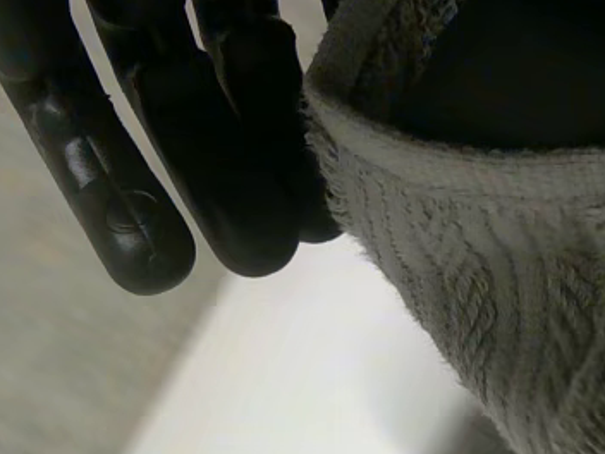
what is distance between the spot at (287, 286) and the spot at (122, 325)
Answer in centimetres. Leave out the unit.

19.0

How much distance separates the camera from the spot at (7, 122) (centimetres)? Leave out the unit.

53.9

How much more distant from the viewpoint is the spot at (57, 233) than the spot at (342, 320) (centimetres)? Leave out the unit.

16.9

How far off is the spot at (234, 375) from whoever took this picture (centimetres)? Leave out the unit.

47.2

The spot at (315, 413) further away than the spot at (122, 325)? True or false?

False.

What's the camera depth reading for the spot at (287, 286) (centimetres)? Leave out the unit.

48.1

